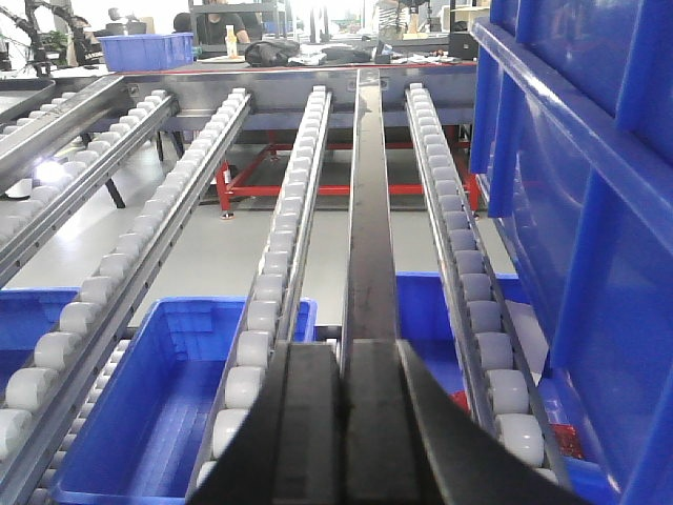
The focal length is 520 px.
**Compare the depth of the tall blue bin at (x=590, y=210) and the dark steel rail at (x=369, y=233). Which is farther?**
dark steel rail

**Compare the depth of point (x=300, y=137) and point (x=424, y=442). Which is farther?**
point (x=300, y=137)

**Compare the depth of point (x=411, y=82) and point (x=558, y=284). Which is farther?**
point (x=411, y=82)

